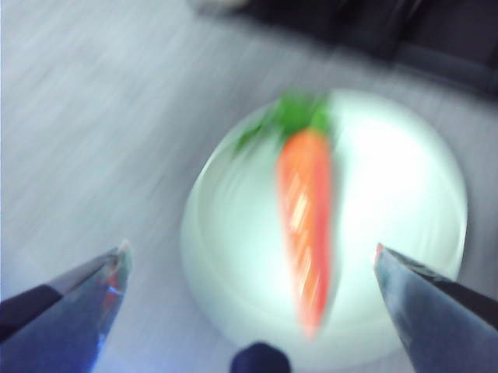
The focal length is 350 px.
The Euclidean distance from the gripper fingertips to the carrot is 11.6 cm.
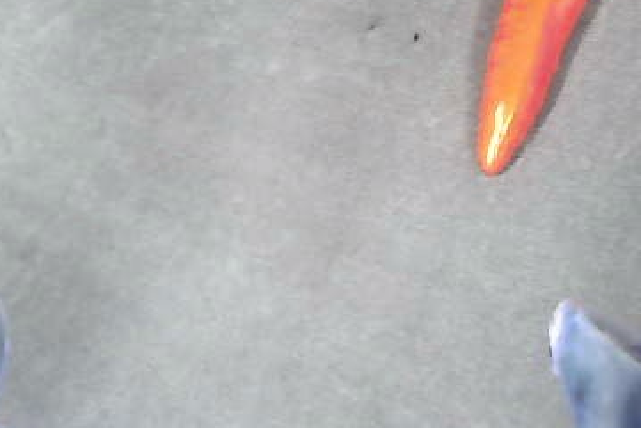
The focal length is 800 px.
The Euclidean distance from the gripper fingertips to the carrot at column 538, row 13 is 26.6 cm.
